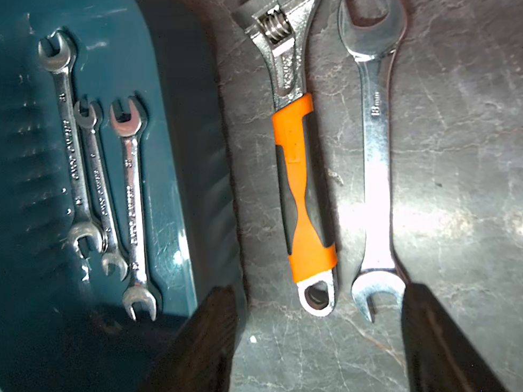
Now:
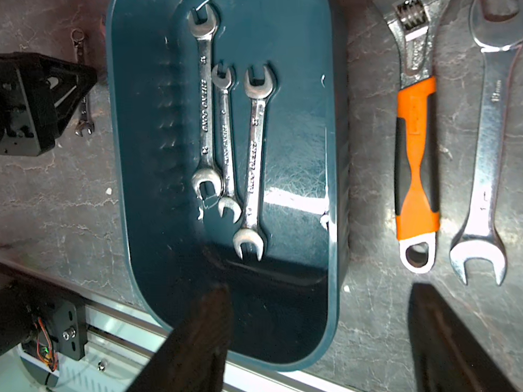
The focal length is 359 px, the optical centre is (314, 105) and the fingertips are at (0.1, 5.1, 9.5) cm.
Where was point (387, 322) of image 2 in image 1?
[299, 371]
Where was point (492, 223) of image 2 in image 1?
[392, 250]
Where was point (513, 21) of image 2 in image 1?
[383, 24]
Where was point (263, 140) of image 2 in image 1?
[140, 183]
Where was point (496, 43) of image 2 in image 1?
[368, 51]
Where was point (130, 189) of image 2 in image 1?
out of view
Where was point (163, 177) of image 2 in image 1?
[35, 237]
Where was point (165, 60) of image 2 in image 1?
[16, 102]
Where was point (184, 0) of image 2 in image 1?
[33, 31]
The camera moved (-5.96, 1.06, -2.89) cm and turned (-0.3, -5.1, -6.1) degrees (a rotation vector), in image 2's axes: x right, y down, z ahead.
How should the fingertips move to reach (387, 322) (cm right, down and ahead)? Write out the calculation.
Match in image 1: (299, 371)
Lens distortion: small
Corrected for the turn = (299, 371) rotated by (0.3, 5.1, 6.1) degrees = (303, 366)
Parallax in x = 303 - 387 = -84 px
Pixels from centre = 303 - 314 = -11 px
Depth = (focal length × move right - pixels from centre × move ahead) / parallax = (359 × (-5.96) - (-11) × (-2.89)) / (-84) = (-2139.64 - 31.79) / (-84) = -2171.43 / (-84) = 25.9 cm
Right of the camera ≈ 5.3 cm
Down from the camera ≈ 14.7 cm
From the fingertips = (right, down, depth) - fingertips = (5.3, 14.7, 25.9) - (0.1, 5.1, 9.5) = (5.2, 9.6, 16.4) cm
Is that point where the fingertips would close? no
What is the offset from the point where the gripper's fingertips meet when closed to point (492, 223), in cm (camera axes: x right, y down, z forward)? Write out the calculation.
Match in image 1: (392, 250)
Lens distortion: small
Corrected for the turn = (392, 250) rotated by (0.3, 5.1, 6.1) degrees = (410, 260)
Parallax in x = 410 - 492 = -82 px
Pixels from centre = 410 - 314 = 96 px
Depth = (focal length × move right - pixels from centre × move ahead) / parallax = (359 × (-5.96) - 96 × (-2.89)) / (-82) = (-2139.64 - (-277.44)) / (-82) = -1862.2 / (-82) = 22.7 cm
Right of the camera ≈ 11.3 cm
Down from the camera ≈ 6.9 cm
From the fingertips = (right, down, depth) - fingertips = (11.3, 6.9, 22.7) - (0.1, 5.1, 9.5) = (11.2, 1.8, 13.2) cm
Is that point where the fingertips would close? no
